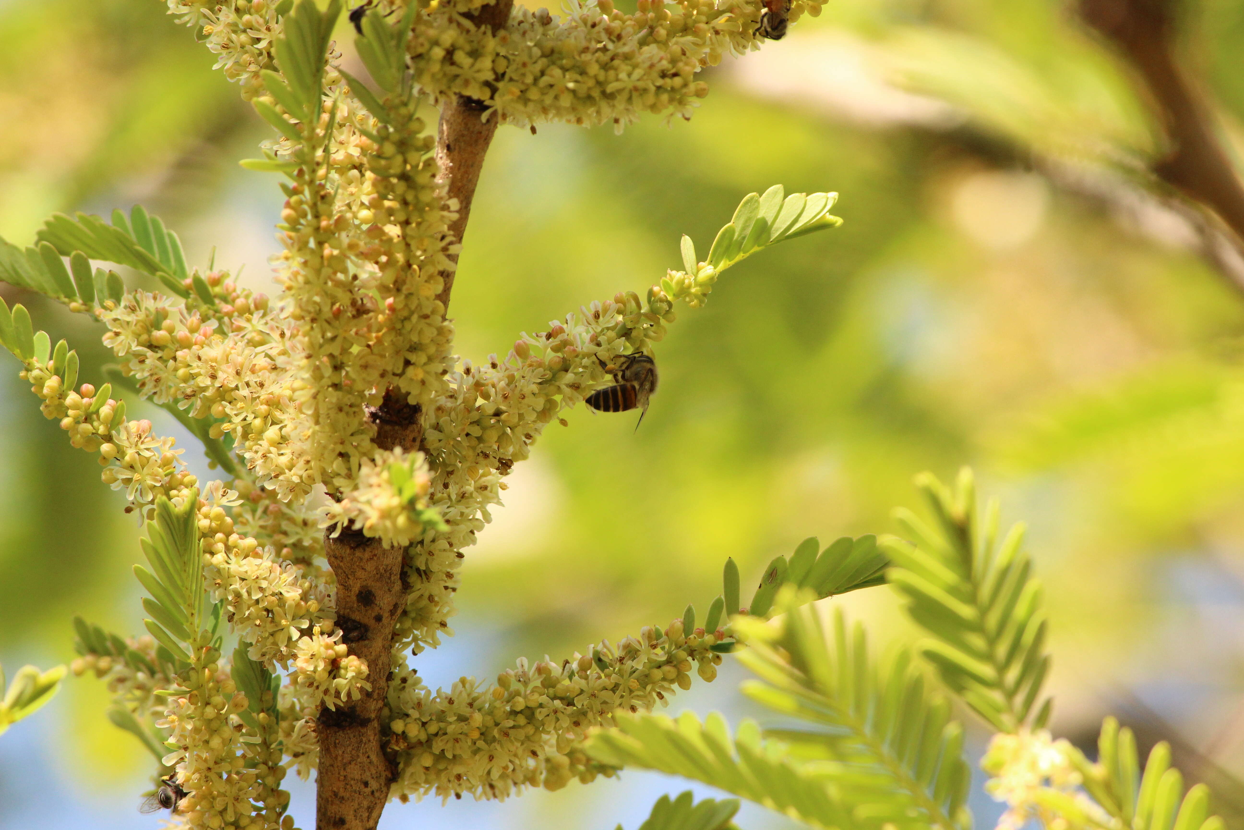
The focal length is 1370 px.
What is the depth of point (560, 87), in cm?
18.1
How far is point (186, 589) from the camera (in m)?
0.18
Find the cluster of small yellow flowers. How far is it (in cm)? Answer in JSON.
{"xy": [366, 279], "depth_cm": 17.8}
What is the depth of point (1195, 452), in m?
0.21
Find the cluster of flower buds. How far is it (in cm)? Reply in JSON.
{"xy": [535, 714], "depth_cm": 19.7}
